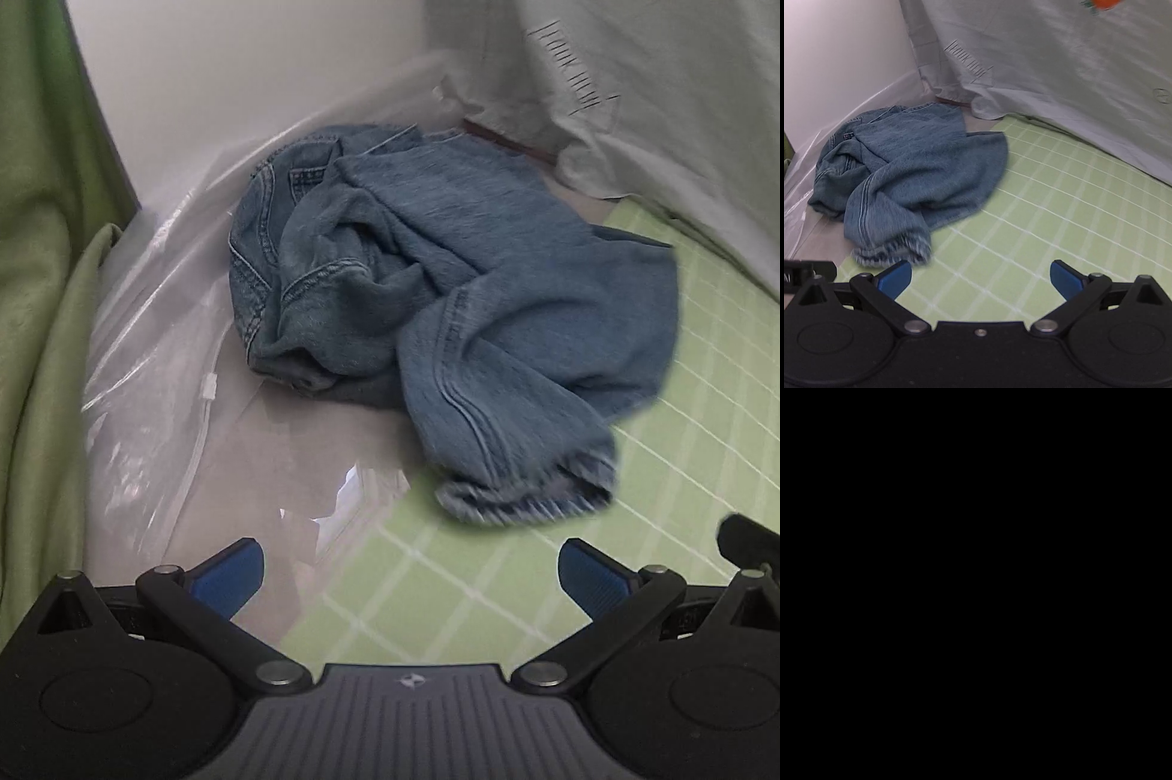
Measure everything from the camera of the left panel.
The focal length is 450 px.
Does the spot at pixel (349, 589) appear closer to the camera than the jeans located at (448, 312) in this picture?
yep

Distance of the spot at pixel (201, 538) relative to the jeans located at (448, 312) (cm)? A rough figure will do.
Somewhere around 18 cm.

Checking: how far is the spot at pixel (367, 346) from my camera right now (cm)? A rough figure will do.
About 24 cm.

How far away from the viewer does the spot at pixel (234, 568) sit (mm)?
It's about 108 mm away.

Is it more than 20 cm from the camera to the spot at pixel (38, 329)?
yep

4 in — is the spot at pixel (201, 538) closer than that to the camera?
nope

